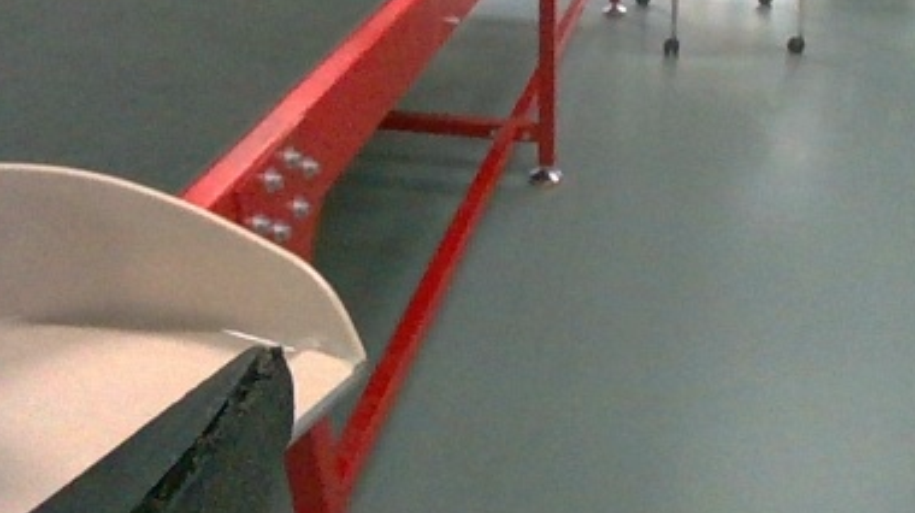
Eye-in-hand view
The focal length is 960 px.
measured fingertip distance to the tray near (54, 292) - 307 mm.
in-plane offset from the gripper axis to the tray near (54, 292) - Left: 204 mm, then down: 133 mm.
